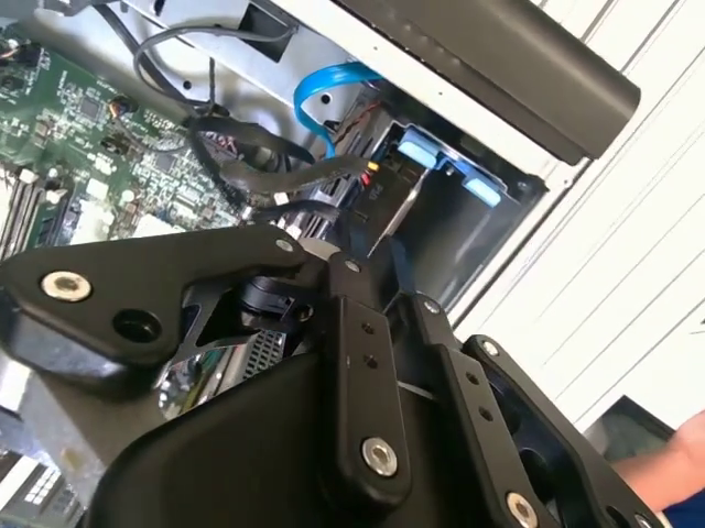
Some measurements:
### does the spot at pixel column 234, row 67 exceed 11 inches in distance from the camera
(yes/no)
No.

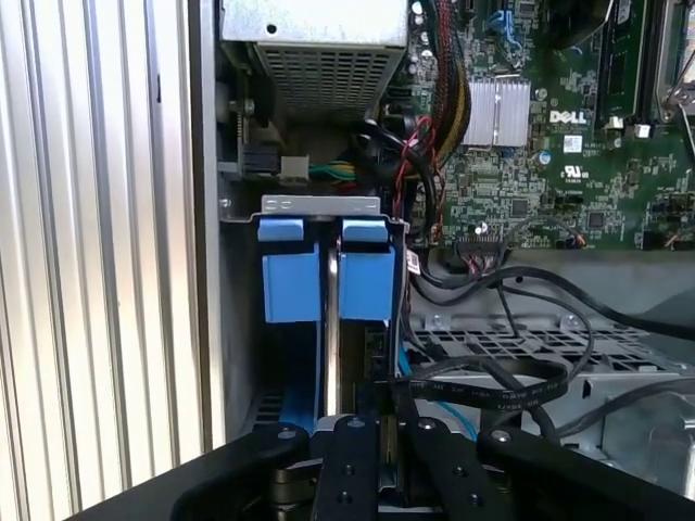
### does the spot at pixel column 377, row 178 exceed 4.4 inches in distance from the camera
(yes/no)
Yes.

